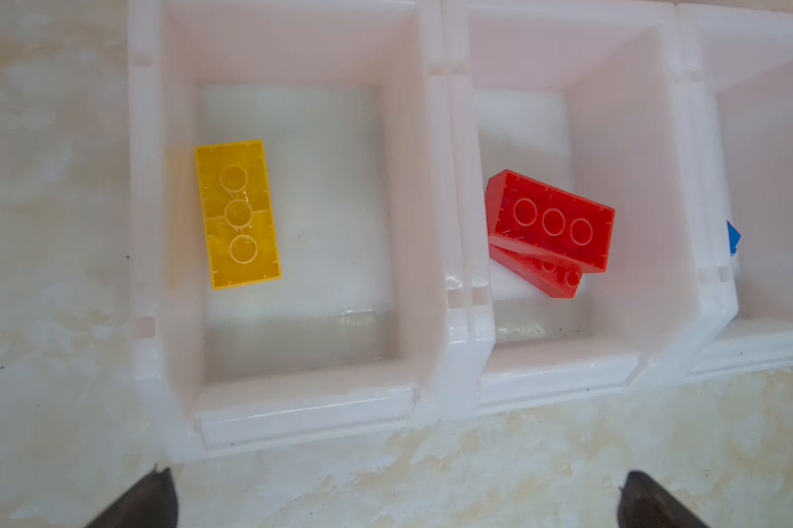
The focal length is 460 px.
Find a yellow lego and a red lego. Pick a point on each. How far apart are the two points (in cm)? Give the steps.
Yellow lego: pixel (230, 167), depth ≈ 22.0 cm
Red lego: pixel (544, 224), depth ≈ 23.4 cm
Gap across the image ≈ 15.7 cm
Depth gap = 23.4 - 22.0 = 1.4 cm
Straight-line distance = sqrt(gap across the image^2 + depth gap^2) = sqrt(15.7^2 + 1.4^2) = 15.8 cm
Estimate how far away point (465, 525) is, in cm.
25.2
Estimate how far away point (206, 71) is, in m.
0.233
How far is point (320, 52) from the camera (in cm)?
22.0
